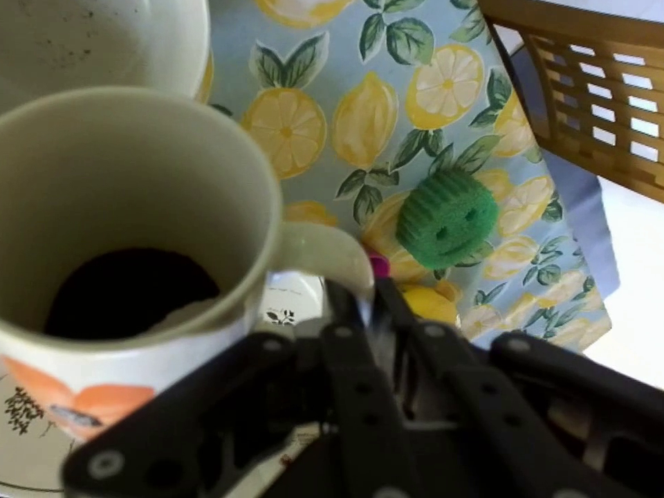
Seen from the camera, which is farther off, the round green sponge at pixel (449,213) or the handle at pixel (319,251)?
round green sponge
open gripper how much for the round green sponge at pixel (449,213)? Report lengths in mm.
88
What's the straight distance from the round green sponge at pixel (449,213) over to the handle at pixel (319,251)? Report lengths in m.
0.330
